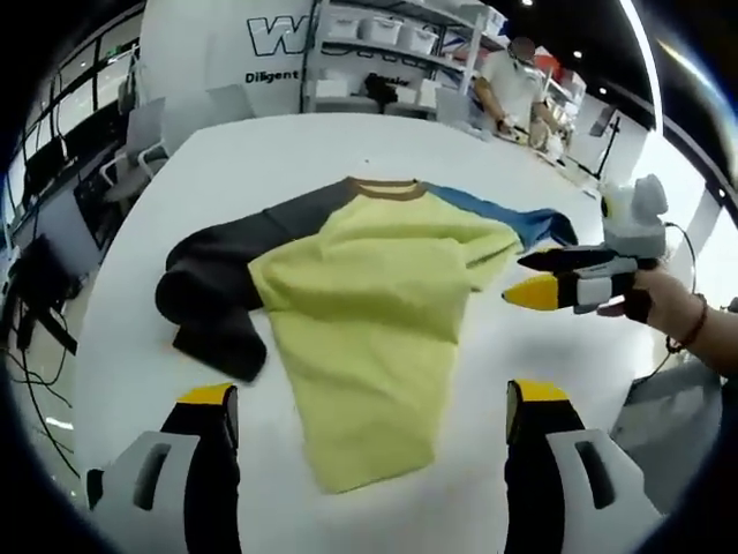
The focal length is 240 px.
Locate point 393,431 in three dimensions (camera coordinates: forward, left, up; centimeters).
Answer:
(14.4, -1.3, -10.6)

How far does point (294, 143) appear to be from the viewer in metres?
0.49

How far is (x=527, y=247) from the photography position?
32.4cm

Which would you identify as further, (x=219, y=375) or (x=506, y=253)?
(x=506, y=253)

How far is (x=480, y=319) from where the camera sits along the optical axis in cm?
22.3

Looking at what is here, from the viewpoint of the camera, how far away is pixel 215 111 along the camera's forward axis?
1107 millimetres

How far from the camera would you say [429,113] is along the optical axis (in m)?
2.21

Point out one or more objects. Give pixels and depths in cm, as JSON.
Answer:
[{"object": "blue sleeve", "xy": [525, 223], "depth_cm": 38.1}, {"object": "white tabletop", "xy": [265, 150], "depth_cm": 45.1}, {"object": "dark grey sleeve", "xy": [213, 294], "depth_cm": 16.2}]

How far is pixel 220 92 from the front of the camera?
42.76 inches

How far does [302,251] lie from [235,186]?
24.4 centimetres

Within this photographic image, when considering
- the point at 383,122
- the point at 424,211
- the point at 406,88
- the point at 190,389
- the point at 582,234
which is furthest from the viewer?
the point at 406,88

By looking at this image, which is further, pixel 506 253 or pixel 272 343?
pixel 506 253

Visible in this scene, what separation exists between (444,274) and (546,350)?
0.484ft

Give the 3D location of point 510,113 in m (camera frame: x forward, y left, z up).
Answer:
(1.066, -0.820, 0.984)

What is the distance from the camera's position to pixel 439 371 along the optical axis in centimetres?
17.9

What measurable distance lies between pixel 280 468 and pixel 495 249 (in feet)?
1.08

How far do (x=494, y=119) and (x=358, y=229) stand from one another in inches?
56.89

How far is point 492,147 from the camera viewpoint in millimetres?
880
